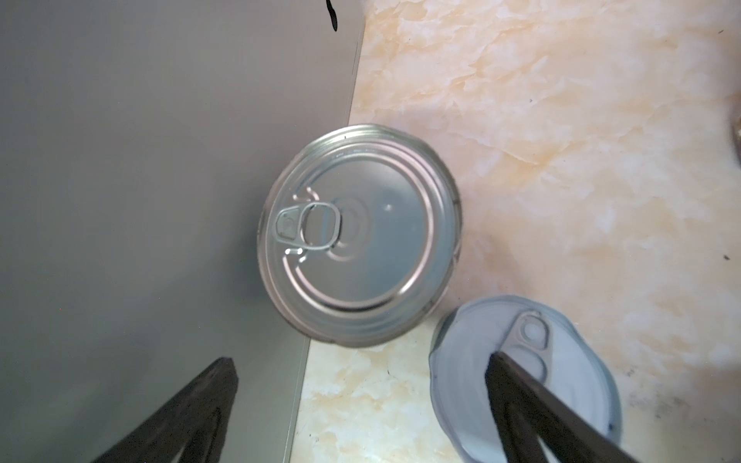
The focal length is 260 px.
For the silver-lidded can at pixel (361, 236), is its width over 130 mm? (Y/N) N
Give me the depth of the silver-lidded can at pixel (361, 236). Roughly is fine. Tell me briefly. The silver-lidded can at pixel (361, 236) sits about 105 mm away.
